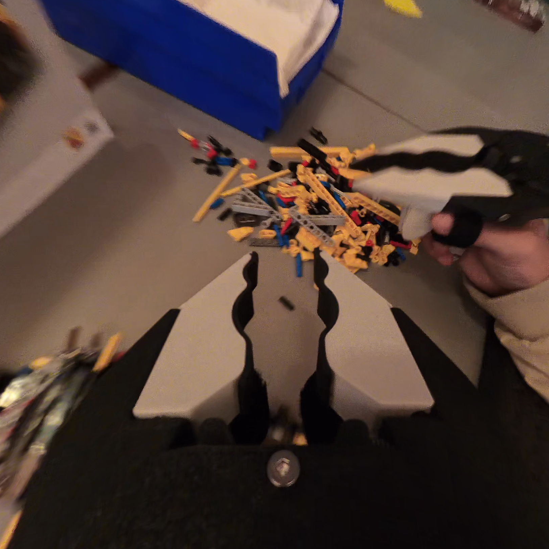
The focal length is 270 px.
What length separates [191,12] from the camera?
0.767 feet

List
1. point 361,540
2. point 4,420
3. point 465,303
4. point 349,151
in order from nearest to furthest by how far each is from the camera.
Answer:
point 361,540 → point 4,420 → point 465,303 → point 349,151

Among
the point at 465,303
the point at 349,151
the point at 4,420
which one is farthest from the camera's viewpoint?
the point at 349,151

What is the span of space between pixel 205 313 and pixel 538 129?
68.4 centimetres

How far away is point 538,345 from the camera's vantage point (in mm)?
232

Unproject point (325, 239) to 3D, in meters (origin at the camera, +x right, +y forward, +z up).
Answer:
(0.053, 0.269, 0.035)

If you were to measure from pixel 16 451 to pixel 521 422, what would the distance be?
1.243 ft

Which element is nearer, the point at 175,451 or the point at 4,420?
the point at 175,451

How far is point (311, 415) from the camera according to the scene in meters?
0.227

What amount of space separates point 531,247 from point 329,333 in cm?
20.9

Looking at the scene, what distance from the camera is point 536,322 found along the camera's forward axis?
226 millimetres

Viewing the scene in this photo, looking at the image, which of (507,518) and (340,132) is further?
(340,132)

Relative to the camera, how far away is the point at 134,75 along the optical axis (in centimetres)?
33.0

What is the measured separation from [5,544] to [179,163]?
30.7 cm

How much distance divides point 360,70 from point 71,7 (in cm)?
36.7

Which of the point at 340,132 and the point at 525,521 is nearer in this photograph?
the point at 525,521

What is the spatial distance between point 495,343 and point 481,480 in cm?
30.3

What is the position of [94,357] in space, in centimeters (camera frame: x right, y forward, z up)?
(-13.4, 21.3, -6.3)

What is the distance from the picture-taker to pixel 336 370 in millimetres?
71

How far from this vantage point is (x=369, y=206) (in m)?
0.296

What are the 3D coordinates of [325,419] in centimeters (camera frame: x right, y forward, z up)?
(4.4, 22.6, -12.3)

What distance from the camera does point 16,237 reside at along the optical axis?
24.1cm

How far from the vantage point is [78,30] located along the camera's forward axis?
30.9 centimetres
